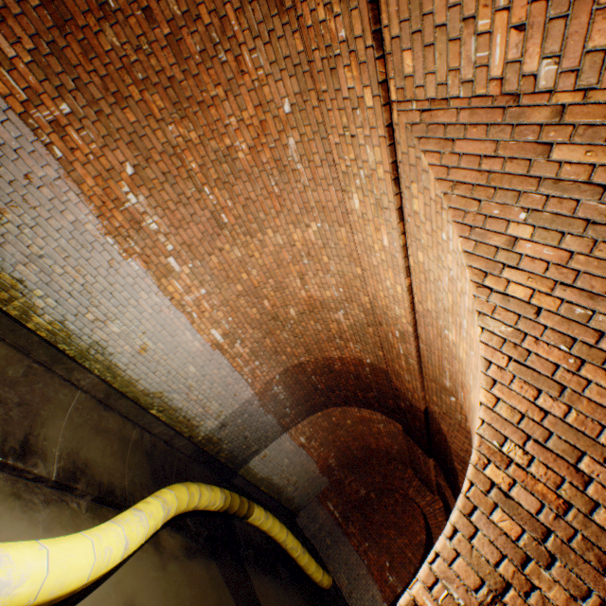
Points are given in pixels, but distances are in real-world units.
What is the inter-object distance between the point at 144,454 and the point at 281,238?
14.7 feet

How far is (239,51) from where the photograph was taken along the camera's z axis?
10.3 feet

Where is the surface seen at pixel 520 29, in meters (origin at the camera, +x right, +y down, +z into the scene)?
(1.14, -1.44, 1.60)

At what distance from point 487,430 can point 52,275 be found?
5023mm

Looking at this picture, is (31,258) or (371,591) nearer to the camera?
(31,258)

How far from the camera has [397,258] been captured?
3.52m

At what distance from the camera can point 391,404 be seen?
764 cm

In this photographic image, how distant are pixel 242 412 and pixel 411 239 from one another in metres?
5.62

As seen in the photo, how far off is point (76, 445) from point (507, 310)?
535 centimetres

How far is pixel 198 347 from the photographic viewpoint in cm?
562

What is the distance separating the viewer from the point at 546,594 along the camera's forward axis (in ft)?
5.19

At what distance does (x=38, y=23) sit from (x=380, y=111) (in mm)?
3428

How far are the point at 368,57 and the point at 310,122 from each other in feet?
3.83

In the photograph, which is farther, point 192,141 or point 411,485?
point 411,485

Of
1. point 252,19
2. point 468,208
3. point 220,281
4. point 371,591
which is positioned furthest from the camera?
point 371,591

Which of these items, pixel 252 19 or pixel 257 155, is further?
pixel 257 155

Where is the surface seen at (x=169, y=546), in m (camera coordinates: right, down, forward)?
(-2.11, 3.84, 4.77)

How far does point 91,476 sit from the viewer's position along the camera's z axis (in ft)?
13.4

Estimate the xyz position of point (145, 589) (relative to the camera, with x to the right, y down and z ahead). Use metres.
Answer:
(-1.99, 3.61, 3.82)

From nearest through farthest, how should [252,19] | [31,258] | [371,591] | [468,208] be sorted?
1. [468,208]
2. [252,19]
3. [31,258]
4. [371,591]

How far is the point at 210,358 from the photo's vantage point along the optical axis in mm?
5883

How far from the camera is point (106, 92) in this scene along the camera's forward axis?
133 inches

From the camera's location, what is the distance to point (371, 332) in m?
5.73
